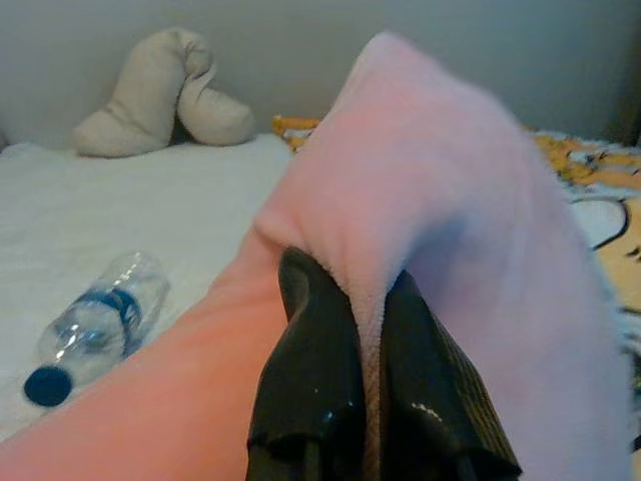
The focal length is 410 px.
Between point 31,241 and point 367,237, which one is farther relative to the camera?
point 31,241

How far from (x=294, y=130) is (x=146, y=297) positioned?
0.857 m

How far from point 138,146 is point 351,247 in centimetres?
109.8

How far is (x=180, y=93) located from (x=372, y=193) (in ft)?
3.661

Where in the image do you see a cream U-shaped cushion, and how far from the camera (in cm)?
(161,95), 104.3 cm

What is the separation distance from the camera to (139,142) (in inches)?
40.96

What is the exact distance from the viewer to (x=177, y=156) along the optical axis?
1.008 m

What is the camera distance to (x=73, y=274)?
51.3 centimetres

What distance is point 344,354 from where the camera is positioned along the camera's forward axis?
0.062 metres

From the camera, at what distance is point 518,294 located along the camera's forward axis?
121mm

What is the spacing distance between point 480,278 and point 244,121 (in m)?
1.077

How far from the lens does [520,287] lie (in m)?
0.122

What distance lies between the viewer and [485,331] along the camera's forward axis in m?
0.112

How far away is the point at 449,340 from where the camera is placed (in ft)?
0.215

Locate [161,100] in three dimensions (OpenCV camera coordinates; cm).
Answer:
(-41.8, -36.1, 104.8)

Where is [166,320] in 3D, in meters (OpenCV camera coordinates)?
(-0.164, 0.082, 0.426)

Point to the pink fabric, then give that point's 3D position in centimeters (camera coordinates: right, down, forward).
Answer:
(441, 200), at (3.0, -1.0, 10.4)

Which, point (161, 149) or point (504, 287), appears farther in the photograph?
point (161, 149)

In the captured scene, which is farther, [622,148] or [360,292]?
[622,148]
